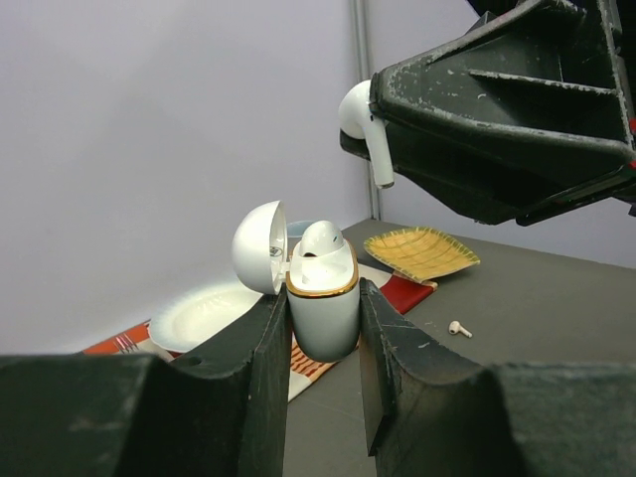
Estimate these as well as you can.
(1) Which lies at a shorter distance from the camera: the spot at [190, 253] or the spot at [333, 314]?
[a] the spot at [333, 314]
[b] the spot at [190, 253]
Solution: a
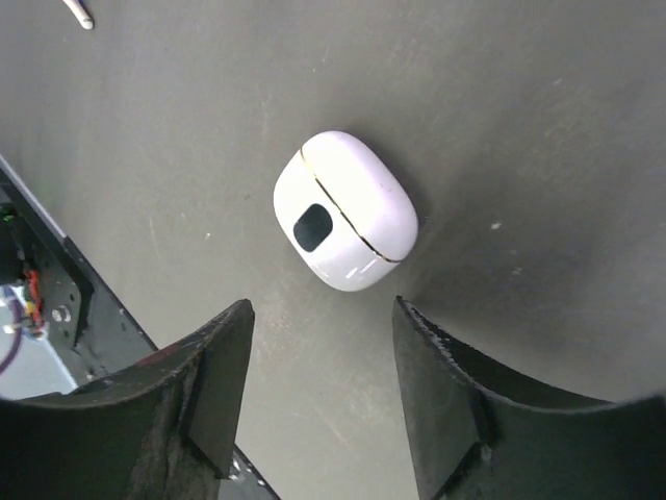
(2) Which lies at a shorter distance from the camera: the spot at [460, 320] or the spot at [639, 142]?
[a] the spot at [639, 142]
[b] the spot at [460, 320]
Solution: a
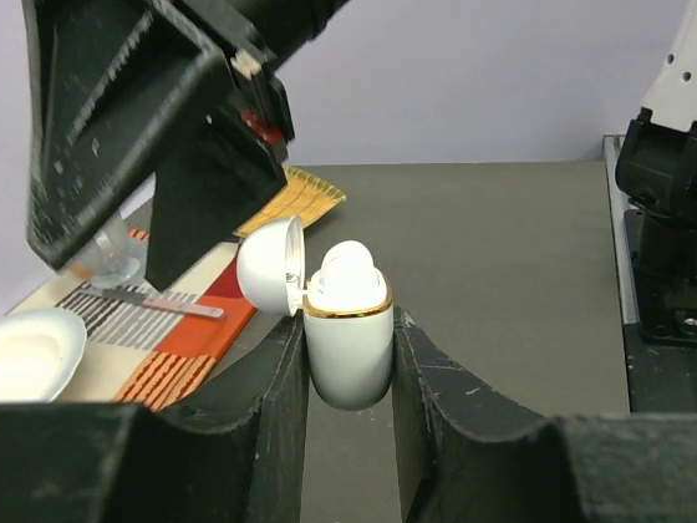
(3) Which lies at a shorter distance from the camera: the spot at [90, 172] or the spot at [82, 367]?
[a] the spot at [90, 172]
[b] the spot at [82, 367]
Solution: a
